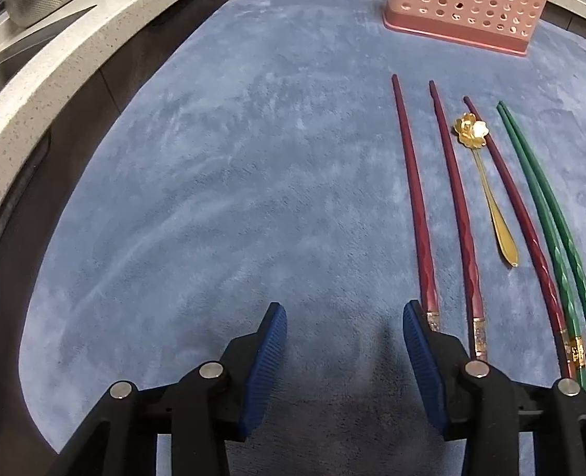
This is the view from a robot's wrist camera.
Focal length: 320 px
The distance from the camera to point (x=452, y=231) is 0.168 m.
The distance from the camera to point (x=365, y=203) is 0.182 m.
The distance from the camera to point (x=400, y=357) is 0.140 m.
